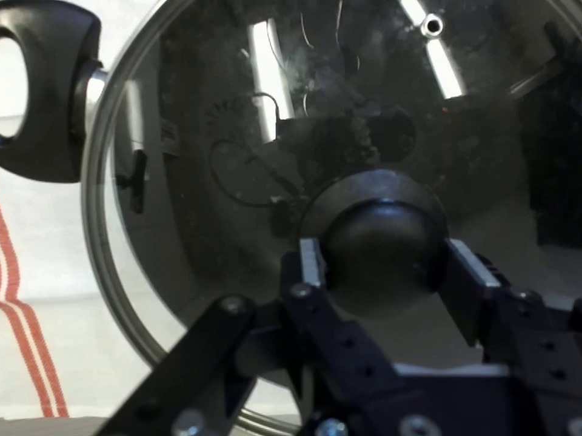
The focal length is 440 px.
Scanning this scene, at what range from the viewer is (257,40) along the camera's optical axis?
192mm

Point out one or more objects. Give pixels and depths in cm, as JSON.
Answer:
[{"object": "dark knob", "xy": [384, 242], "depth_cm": 16.4}]

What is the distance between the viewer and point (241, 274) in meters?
0.222

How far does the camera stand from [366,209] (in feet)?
0.552

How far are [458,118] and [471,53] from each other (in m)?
0.028

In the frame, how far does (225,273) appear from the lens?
0.223 metres

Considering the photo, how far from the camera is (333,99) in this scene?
0.197 m

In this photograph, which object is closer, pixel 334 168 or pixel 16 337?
pixel 334 168

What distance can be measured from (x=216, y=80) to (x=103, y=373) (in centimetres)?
31.1

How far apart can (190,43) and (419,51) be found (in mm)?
99

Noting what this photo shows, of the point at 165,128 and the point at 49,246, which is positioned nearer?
the point at 165,128

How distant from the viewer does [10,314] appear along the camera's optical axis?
382 mm

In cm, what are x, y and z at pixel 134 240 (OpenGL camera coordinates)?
(-7.7, -1.1, -22.0)

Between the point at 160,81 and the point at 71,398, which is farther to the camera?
the point at 71,398

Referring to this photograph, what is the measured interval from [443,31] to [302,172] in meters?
0.086

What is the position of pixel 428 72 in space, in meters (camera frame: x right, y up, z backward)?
(0.060, 0.063, -0.194)

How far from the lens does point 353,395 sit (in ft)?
0.272

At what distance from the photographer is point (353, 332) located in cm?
10.1
